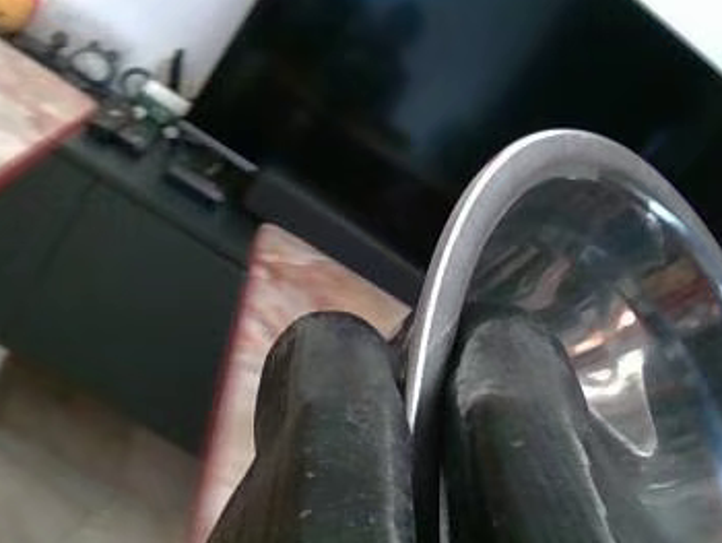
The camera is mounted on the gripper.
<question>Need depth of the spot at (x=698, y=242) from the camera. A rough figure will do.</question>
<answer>It's 177 mm away.</answer>
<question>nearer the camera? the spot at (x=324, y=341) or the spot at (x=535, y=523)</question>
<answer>The spot at (x=535, y=523) is nearer.</answer>
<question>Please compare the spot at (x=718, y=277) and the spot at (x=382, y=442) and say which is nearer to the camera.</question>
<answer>the spot at (x=382, y=442)</answer>
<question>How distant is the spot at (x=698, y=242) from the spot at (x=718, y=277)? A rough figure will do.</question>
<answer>Estimated: 12 mm.</answer>
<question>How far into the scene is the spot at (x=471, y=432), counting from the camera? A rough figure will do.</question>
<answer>Around 73 mm.</answer>
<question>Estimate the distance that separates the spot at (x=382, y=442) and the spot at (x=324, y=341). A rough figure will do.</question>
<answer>Roughly 22 mm in a straight line.</answer>
